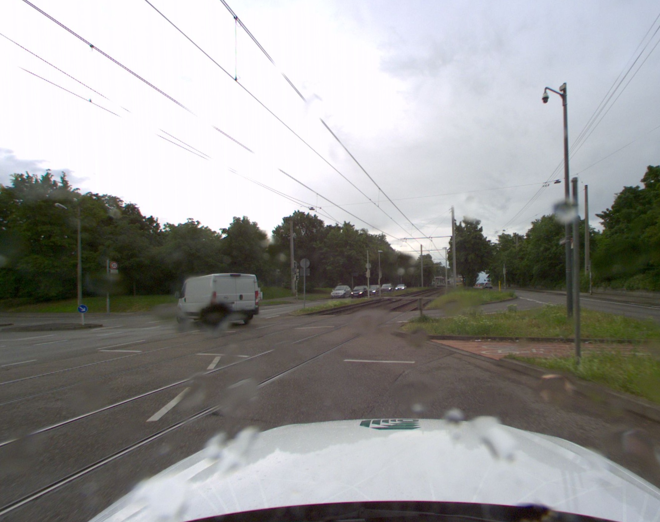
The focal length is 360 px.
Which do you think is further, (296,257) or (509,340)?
(296,257)

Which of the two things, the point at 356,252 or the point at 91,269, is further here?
the point at 356,252

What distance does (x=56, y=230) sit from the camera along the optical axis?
1633 inches

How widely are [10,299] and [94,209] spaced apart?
14.6m

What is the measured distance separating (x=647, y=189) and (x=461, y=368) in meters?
32.4

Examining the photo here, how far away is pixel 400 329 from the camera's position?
10.7 m

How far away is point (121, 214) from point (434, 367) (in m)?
50.4

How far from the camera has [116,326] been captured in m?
20.4

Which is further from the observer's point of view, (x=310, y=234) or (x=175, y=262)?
(x=310, y=234)

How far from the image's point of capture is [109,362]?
878 centimetres

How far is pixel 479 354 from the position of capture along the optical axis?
22.5ft

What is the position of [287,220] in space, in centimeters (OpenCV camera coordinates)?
(-657, -652, 6146)

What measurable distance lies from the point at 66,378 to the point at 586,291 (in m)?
44.8

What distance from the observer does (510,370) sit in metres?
5.61

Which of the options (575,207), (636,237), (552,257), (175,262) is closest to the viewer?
(575,207)

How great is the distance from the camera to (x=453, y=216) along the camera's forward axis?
142 ft

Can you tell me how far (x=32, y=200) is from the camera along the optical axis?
1645 inches

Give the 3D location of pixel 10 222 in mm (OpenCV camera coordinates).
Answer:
(-31811, -3687, 42275)

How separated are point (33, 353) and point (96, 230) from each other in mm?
41338

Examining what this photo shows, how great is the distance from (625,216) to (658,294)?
6.65 meters

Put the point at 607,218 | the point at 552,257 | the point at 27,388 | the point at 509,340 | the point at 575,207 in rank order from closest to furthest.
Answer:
the point at 575,207 < the point at 27,388 < the point at 509,340 < the point at 607,218 < the point at 552,257

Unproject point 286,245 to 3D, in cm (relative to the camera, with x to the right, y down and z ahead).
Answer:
(-645, -227, 5893)

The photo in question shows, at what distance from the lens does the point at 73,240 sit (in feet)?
147
